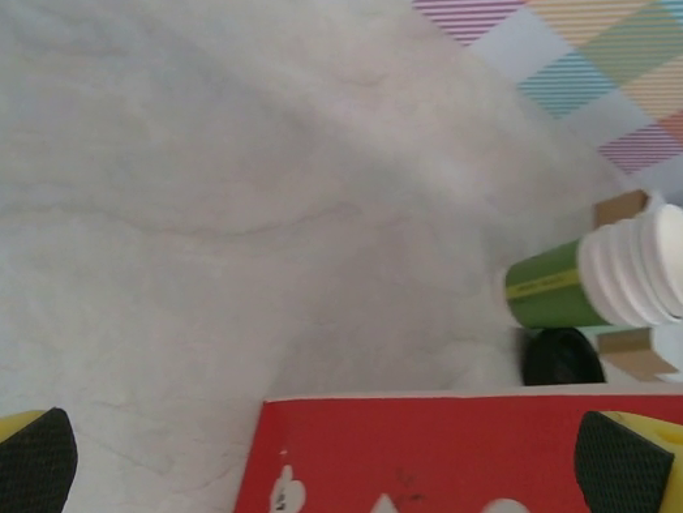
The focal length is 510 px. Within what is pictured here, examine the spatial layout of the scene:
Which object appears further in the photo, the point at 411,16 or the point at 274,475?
the point at 411,16

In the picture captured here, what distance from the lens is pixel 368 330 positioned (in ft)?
1.298

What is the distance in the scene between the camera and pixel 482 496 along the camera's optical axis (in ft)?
0.570

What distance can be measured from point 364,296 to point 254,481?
6.32 inches

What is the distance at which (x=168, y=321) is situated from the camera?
0.306m

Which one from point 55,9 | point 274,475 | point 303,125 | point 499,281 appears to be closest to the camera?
point 274,475

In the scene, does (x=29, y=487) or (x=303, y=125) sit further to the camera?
(x=303, y=125)

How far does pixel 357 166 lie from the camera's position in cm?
43.5

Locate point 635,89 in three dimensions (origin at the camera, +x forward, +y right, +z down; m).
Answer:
(0.616, 0.351, -0.200)

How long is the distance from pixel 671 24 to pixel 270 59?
16.70 inches

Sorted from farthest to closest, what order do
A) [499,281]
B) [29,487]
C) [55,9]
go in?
1. [499,281]
2. [55,9]
3. [29,487]

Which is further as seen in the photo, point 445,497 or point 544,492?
point 445,497

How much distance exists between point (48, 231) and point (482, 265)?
0.374 metres

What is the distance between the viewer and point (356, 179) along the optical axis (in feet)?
1.414

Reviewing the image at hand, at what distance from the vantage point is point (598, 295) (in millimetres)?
411

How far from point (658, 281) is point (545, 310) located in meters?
0.100

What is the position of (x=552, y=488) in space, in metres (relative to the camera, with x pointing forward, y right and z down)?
(0.157, 0.063, 0.070)

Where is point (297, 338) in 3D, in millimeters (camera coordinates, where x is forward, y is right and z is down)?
(357, -31, 57)

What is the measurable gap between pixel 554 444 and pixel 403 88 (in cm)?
40.4

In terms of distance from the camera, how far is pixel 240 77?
38.5 centimetres

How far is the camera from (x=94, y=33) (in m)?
0.323

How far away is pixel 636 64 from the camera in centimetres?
58.2
